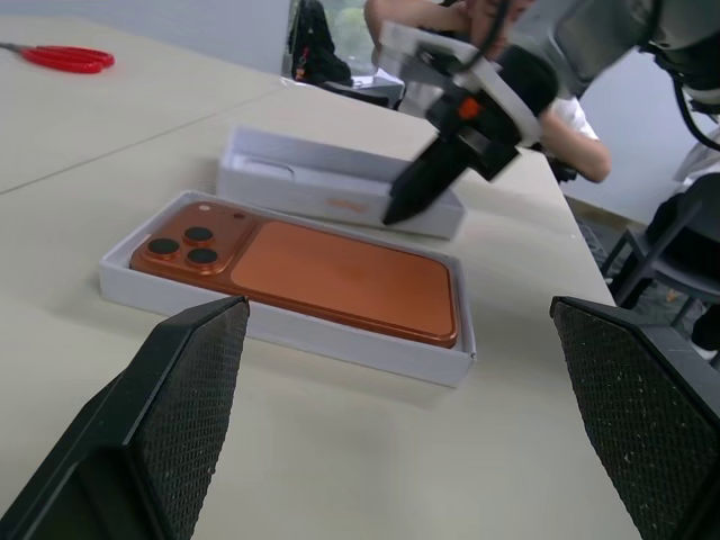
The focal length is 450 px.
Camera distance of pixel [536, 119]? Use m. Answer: Around 0.259 m
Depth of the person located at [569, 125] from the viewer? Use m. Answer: Around 0.908 m
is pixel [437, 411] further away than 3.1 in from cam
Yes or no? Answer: Yes
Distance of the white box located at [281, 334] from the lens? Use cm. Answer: Around 20.3 cm
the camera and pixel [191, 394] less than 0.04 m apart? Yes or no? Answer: No
